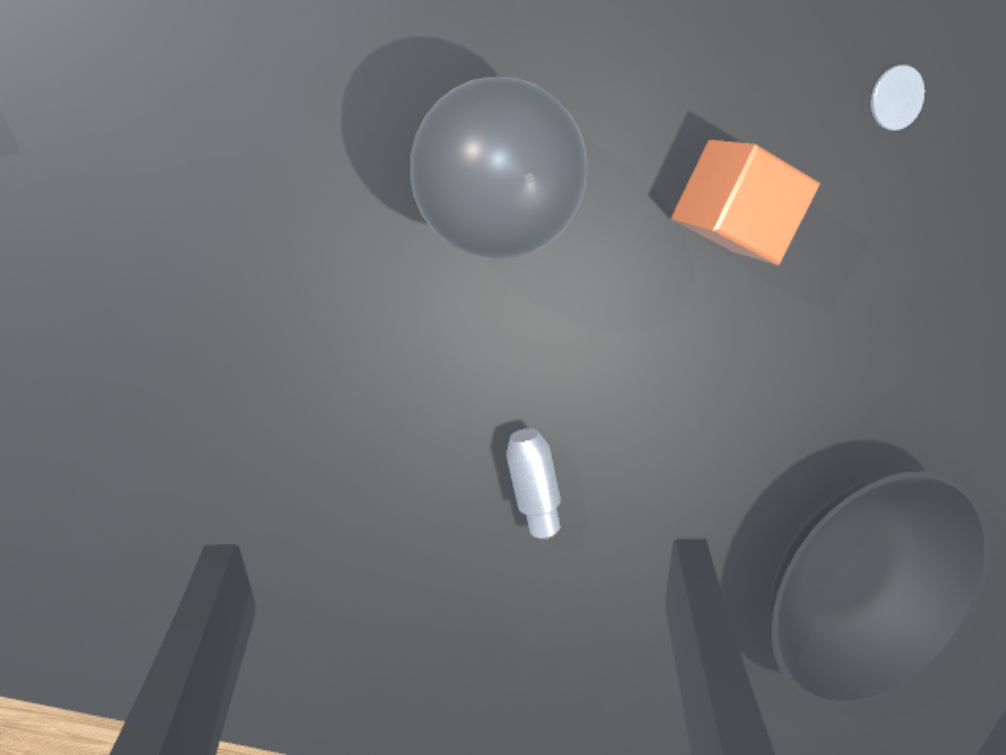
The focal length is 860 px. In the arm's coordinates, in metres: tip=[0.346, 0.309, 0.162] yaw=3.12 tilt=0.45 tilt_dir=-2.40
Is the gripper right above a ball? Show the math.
Ball: pixel (499, 167)
Where the gripper would land: (315, 311)
Gap right in the image ≈ 0.050 m
Gap up in the image ≈ 0.051 m
Image right, in the arm's axes = (cos(yaw), sin(yaw)) = (cos(3.12), sin(3.12)) = (-1.000, 0.022)
Image up, in the arm's axes = (-sin(yaw), cos(yaw)) = (-0.022, -1.000)
Move = gap right * image right + gap up * image up = 0.050 * (-1.000, 0.022) + 0.051 * (-0.022, -1.000) = (-0.051, -0.050) m
Goal = tip + move = (0.346, 0.309) + (-0.051, -0.050) = (0.295, 0.259) m
Length of the move = sqrt((-0.051)^2 + (-0.050)^2) = 0.071 m
Lined up (within 0.02 m)? 0.071 >= 0.02, so no
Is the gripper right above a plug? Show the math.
Plug: pixel (535, 482)
Where the gripper would land: (315, 311)
Gap right in the image ≈ 0.075 m
Gap up in the image ≈ -0.070 m
Image right, in the arm's axes = (cos(yaw), sin(yaw)) = (cos(3.12), sin(3.12)) = (-1.000, 0.022)
Image up, in the arm's axes = (-sin(yaw), cos(yaw)) = (-0.022, -1.000)
Move = gap right * image right + gap up * image up = 0.075 * (-1.000, 0.022) + (-0.070) * (-0.022, -1.000) = (-0.073, 0.072) m
Goal = tip + move = (0.346, 0.309) + (-0.073, 0.072) = (0.273, 0.381) m
Length of the move = sqrt((-0.073)^2 + 0.072^2) = 0.103 m
Lined up (within 0.02 m)? 0.103 >= 0.02, so no
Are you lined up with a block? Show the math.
Block: pixel (745, 200)
Where the gripper would land: (315, 311)
Gap right in the image ≈ 0.148 m
Gap up in the image ≈ 0.033 m
Image right, in the arm's axes = (cos(yaw), sin(yaw)) = (cos(3.12), sin(3.12)) = (-1.000, 0.022)
Image up, in the arm's axes = (-sin(yaw), cos(yaw)) = (-0.022, -1.000)
Move = gap right * image right + gap up * image up = 0.148 * (-1.000, 0.022) + 0.033 * (-0.022, -1.000) = (-0.149, -0.030) m
Goal = tip + move = (0.346, 0.309) + (-0.149, -0.030) = (0.197, 0.279) m
Length of the move = sqrt((-0.149)^2 + (-0.030)^2) = 0.152 m
Lined up (within 0.02 m)? 0.152 >= 0.02, so no
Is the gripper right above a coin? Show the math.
Coin: pixel (898, 98)
Where the gripper would land: (315, 311)
Gap right in the image ≈ 0.238 m
Gap up in the image ≈ 0.065 m
Image right, in the arm's axes = (cos(yaw), sin(yaw)) = (cos(3.12), sin(3.12)) = (-1.000, 0.022)
Image up, in the arm's axes = (-sin(yaw), cos(yaw)) = (-0.022, -1.000)
Move = gap right * image right + gap up * image up = 0.238 * (-1.000, 0.022) + 0.065 * (-0.022, -1.000) = (-0.239, -0.060) m
Goal = tip + move = (0.346, 0.309) + (-0.239, -0.060) = (0.107, 0.249) m
Length of the move = sqrt((-0.239)^2 + (-0.060)^2) = 0.246 m
Lined up (within 0.02 m)? 0.246 >= 0.02, so no
